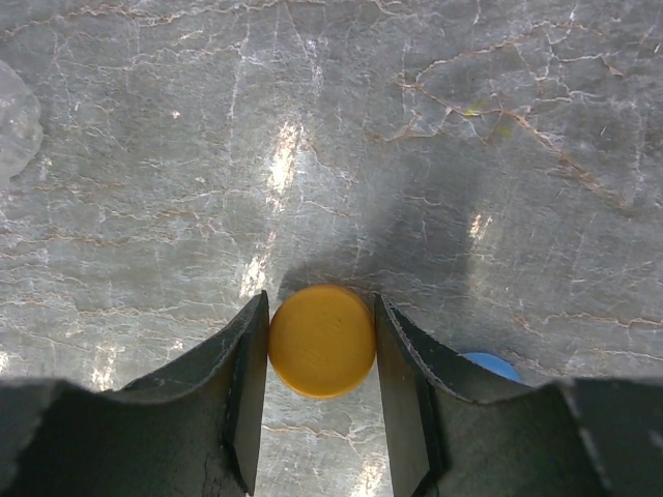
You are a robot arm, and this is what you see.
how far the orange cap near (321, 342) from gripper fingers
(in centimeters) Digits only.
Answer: 1.6
